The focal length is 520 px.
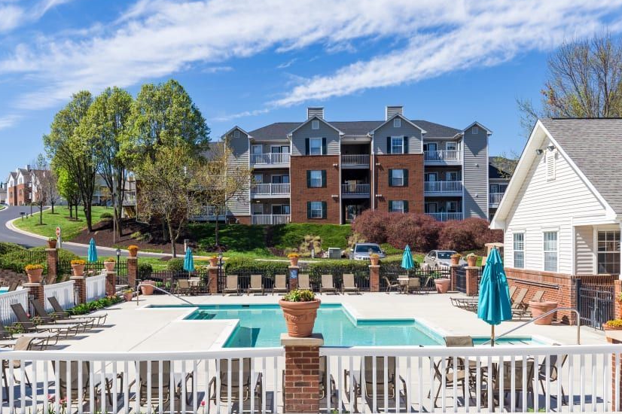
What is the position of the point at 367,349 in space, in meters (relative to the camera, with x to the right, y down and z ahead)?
(0.75, 1.89, 6.91)

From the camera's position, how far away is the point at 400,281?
2525 cm

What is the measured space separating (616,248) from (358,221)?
26234 mm

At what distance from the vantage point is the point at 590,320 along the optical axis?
15624 mm

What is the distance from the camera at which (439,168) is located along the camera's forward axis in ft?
159

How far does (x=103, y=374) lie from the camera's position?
21.6ft

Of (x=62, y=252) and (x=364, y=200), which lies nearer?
(x=62, y=252)

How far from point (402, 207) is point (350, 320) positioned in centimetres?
2774

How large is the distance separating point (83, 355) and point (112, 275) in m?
17.3

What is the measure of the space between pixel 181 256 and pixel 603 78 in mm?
33067

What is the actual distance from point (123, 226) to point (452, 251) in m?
31.9

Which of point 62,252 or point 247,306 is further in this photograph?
point 62,252

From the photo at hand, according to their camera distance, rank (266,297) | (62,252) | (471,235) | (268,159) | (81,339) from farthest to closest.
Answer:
(268,159) → (471,235) → (62,252) → (266,297) → (81,339)

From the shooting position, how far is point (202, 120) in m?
45.8

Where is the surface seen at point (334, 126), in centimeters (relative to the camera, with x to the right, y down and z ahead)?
(232, -799, 5104)

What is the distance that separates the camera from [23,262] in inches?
1186

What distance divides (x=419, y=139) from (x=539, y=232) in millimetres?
28340

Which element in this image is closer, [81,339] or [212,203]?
[81,339]

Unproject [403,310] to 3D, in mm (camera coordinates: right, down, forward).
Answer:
(3440, 3872, 19531)

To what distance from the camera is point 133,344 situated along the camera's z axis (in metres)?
12.8

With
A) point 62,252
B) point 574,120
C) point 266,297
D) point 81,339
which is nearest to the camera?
point 81,339

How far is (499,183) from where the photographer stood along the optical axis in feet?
168

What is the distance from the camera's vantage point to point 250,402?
7097 mm
